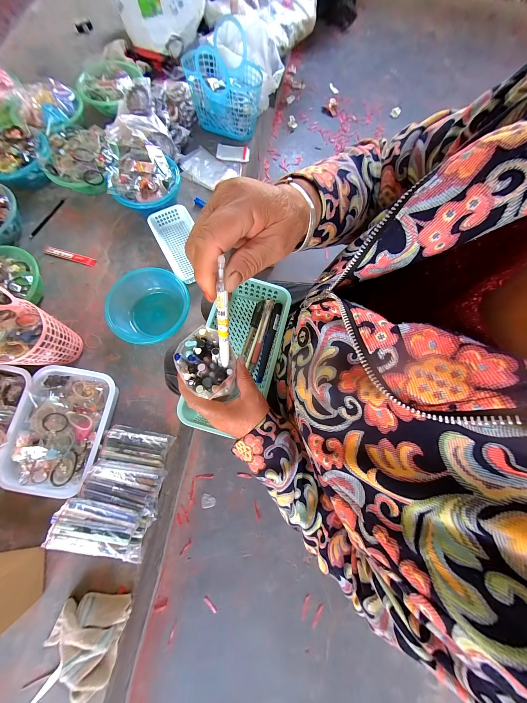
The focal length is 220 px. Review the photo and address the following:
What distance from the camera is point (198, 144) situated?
0.877 meters

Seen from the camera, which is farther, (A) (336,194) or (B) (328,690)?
(B) (328,690)

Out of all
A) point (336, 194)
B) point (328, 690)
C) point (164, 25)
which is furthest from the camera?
point (164, 25)

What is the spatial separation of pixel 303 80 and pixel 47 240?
161.1 centimetres

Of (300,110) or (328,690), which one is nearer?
(328,690)

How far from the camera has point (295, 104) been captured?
123.5cm

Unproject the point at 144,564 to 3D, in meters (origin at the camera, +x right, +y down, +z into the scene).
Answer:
(-0.303, 0.540, 0.565)

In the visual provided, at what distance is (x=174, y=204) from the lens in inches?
29.47

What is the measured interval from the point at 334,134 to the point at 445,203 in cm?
152.5

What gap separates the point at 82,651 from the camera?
460mm

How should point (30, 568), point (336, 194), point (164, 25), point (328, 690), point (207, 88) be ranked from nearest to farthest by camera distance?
1. point (336, 194)
2. point (30, 568)
3. point (328, 690)
4. point (207, 88)
5. point (164, 25)

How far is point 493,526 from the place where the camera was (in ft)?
0.364

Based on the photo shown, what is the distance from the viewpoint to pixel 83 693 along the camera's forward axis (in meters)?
0.458

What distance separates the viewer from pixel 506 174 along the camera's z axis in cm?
11.4

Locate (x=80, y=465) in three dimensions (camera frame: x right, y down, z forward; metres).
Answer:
(-0.447, 0.278, 0.544)

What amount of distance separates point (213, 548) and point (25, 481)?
0.539 metres

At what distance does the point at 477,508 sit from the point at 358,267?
0.539 ft

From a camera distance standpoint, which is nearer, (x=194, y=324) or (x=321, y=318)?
(x=321, y=318)

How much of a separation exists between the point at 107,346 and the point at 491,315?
80.9 cm

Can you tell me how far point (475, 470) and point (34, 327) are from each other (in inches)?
31.27

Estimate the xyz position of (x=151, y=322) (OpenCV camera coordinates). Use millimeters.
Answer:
(-347, -89, 692)

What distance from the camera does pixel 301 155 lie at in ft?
3.739

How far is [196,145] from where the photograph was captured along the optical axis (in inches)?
34.43
